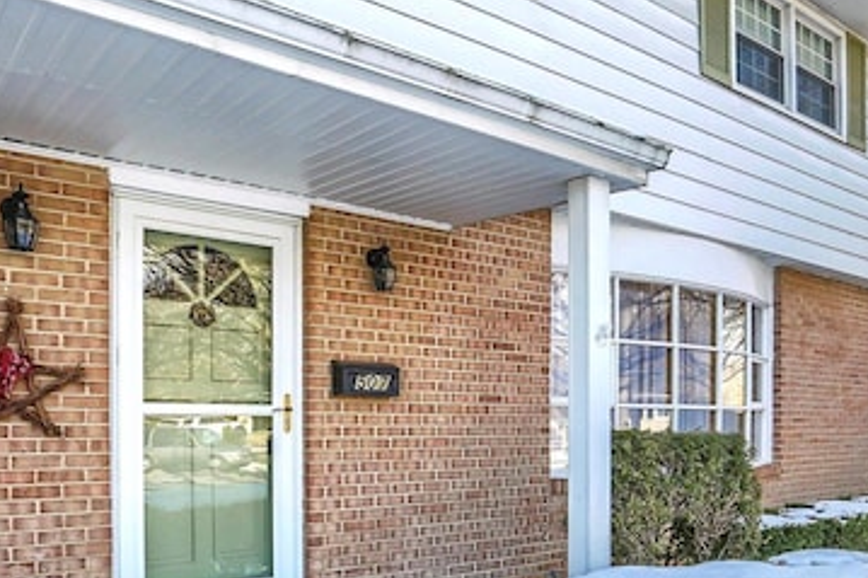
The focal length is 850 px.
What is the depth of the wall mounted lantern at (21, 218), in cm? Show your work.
Opposite edges: (15, 186), (28, 252)
True size ≈ 32.8 cm
Size in pixels = sqrt((28 - 15)^2 + (252 - 186)^2) = 67 px
Depth = focal length * true size / size in pixels = 850 * 32.8 / 67 = 416.1 cm
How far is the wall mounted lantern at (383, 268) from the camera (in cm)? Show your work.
Opposite edges: (375, 246), (390, 291)
True size ≈ 31.4 cm
Size in pixels = sqrt((390 - 375)^2 + (291 - 246)^2) = 47 px
Depth = focal length * true size / size in pixels = 850 * 31.4 / 47 = 567.9 cm
